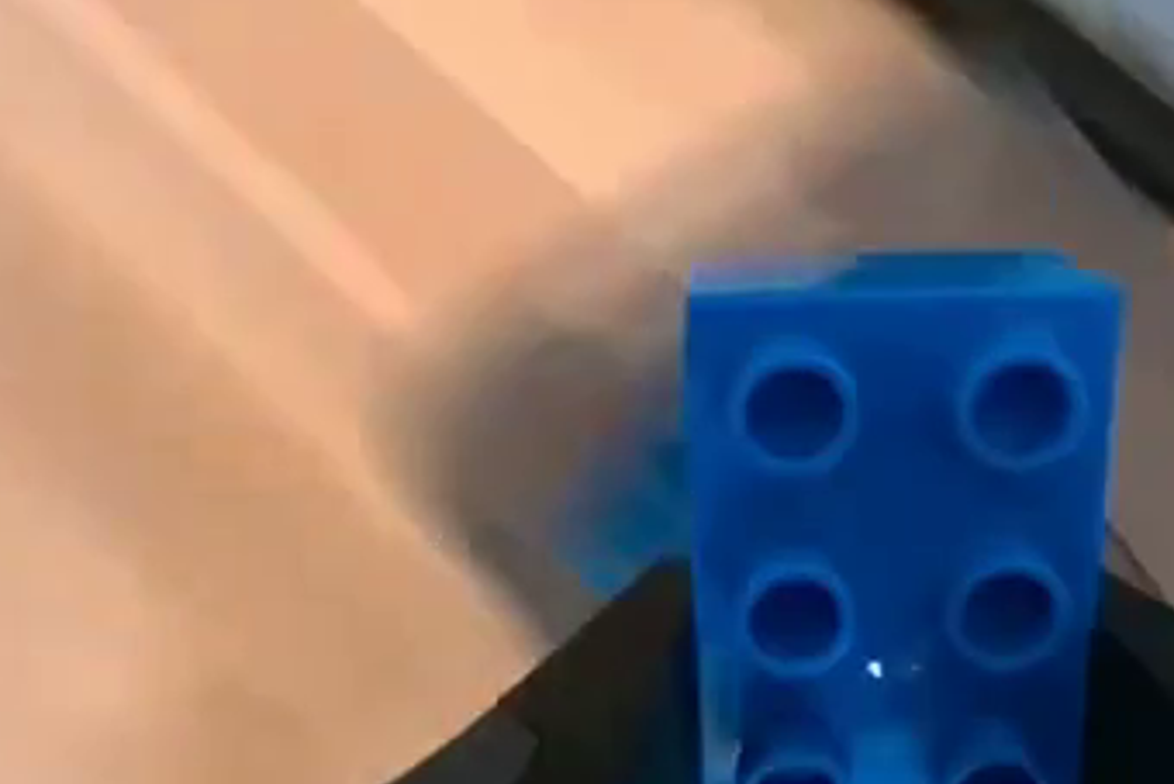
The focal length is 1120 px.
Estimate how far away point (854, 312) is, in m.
0.082
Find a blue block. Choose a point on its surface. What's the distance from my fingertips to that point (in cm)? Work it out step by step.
Where the fingertips would meet: at (847, 629), depth ≈ 10.9 cm
Blue block: at (896, 378), depth ≈ 8.3 cm
Ahead = object depth − fingertip depth = 8.3 − 10.9 = -2.6 cm
Right of the fingertips ≈ 0.1 cm
Down from the fingertips ≈ -2.3 cm
Total distance = √(ahead² + right² + down²) = √((-2.6)² + 0.1² + (-2.3)²) = 3.5 cm
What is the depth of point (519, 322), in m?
0.293
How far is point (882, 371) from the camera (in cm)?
8.3
